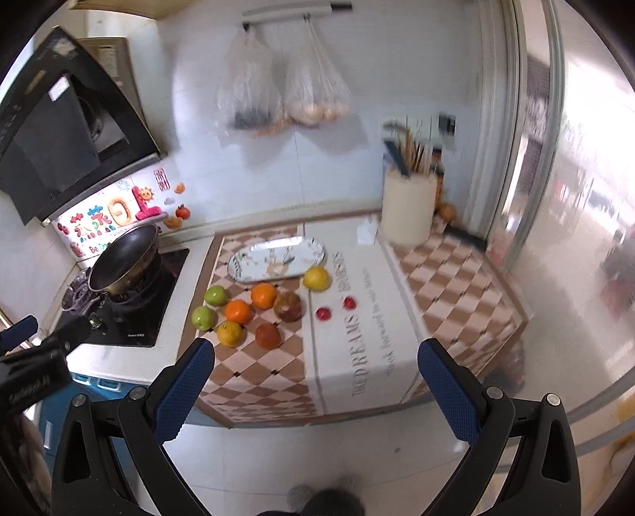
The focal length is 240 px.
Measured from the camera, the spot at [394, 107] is 60.1 cm away.
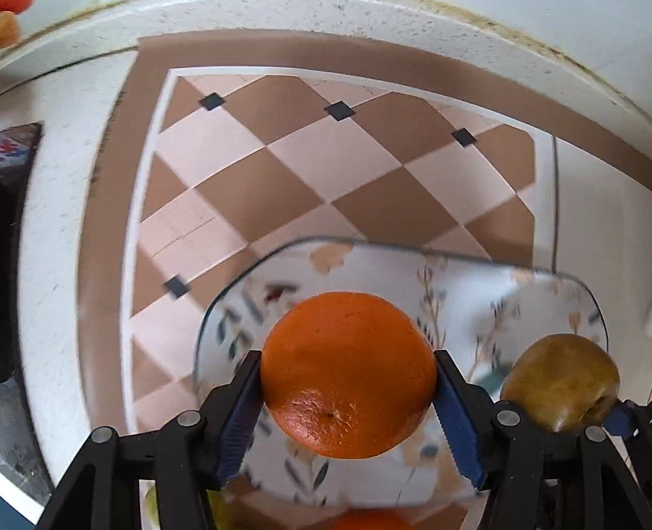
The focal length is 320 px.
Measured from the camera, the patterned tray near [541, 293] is 16.6 cm away.
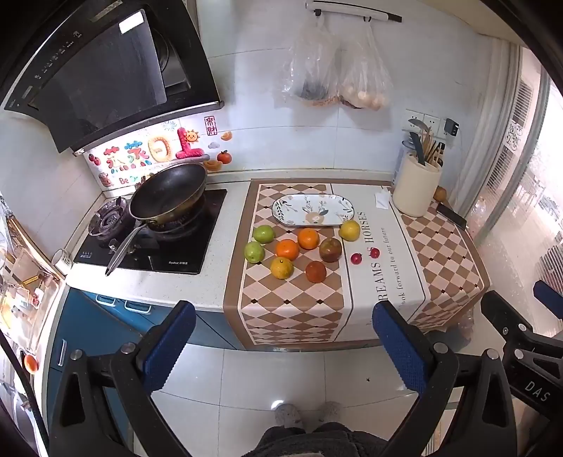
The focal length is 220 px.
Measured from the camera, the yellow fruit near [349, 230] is 61.6 cm away.
